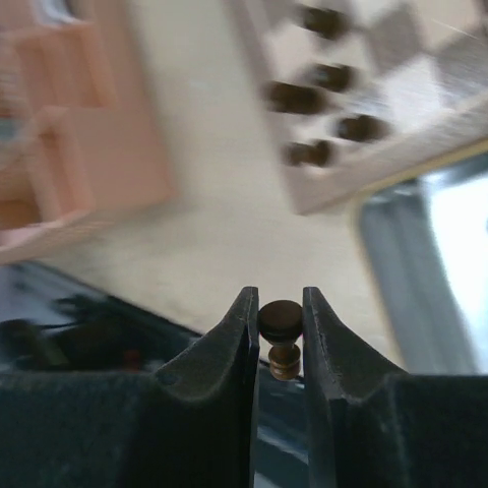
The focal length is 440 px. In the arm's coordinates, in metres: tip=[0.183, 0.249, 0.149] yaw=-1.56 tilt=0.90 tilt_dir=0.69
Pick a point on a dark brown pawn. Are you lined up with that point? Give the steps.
Dark brown pawn: pixel (282, 336)
Going straight down, the gripper lands at: (436, 231)
Offset right in the image ≈ 0.018 m (measured parallel to the ground, though from here the point appears left of the landing spot)
Offset up in the image ≈ -0.001 m
Image right, in the arm's axes = (cos(yaw), sin(yaw)) = (cos(-1.56), sin(-1.56)) = (0.011, -1.000)
Image up, in the arm's axes = (-sin(yaw), cos(yaw)) = (1.000, 0.011)
Move = offset right × image right + offset up × image up = 0.018 × (0.011, -1.000) + (-0.001) × (1.000, 0.011) = (-0.001, -0.018) m
New position = tip + move = (0.183, 0.249) + (-0.001, -0.018) = (0.182, 0.231) m
Distance to move = √((-0.001)² + (-0.018)²) = 0.018 m
Lined up (within 0.02 m)? 0.018 < 0.02, so yes
